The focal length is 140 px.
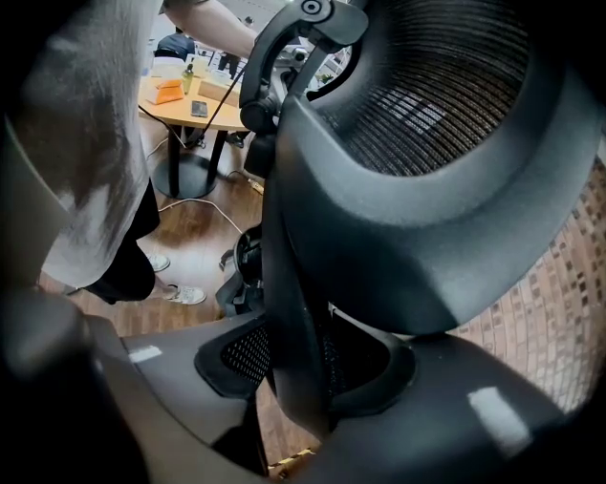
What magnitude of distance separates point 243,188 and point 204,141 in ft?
2.496

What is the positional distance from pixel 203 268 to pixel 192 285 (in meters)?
0.132

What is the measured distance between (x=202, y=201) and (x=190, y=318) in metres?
0.849

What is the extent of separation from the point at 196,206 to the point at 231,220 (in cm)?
29.9

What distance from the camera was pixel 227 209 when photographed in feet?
3.666

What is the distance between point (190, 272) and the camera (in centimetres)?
78.4

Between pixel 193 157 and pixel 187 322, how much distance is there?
138.6 cm

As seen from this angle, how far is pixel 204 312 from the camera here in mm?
742

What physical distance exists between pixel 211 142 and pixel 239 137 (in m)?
0.320

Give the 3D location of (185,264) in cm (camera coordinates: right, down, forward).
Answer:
(-75.7, 15.0, 78.2)

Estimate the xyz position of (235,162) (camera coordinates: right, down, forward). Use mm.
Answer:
(-723, -847, 1349)

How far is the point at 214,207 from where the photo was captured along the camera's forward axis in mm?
1047

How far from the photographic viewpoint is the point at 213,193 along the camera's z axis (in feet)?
3.552

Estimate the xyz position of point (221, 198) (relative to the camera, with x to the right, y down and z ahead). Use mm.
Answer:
(-702, -376, 1116)

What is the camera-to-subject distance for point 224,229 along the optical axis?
3.411 ft

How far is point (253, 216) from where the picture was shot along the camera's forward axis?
1257 millimetres

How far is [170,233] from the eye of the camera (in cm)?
77.6

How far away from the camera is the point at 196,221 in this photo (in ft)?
3.011
